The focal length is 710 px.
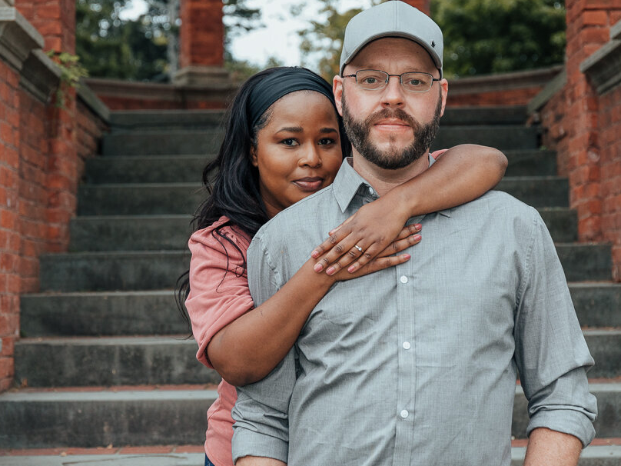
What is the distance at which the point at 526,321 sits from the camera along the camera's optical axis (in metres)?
1.38

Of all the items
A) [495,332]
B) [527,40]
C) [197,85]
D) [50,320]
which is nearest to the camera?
[495,332]

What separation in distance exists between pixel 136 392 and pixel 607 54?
3.23 meters

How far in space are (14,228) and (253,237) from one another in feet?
8.66

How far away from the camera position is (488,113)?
21.2 ft

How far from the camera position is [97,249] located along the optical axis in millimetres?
4920

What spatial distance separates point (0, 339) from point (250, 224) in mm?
2317

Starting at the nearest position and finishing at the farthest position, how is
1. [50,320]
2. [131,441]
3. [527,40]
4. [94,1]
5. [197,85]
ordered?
[131,441] < [50,320] < [197,85] < [527,40] < [94,1]

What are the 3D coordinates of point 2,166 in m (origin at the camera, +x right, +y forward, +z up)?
(-1.55, 3.63, 0.34)

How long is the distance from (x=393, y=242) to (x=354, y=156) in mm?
249

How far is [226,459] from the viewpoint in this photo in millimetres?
1710

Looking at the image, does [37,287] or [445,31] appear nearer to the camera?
[37,287]

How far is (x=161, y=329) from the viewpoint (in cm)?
408

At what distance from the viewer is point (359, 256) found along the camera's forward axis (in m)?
1.37

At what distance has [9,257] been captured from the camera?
375 centimetres

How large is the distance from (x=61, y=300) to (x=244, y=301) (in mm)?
2902

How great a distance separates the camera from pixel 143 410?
11.2 ft

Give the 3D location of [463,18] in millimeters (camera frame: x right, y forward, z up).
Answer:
(4166, 19215, 5866)

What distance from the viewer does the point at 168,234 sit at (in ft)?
15.9

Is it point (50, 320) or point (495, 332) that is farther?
point (50, 320)

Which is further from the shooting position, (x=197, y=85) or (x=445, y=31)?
(x=445, y=31)

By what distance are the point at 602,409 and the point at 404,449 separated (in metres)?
2.44

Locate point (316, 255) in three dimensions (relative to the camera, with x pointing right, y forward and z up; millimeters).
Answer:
(11, 1385, -44)
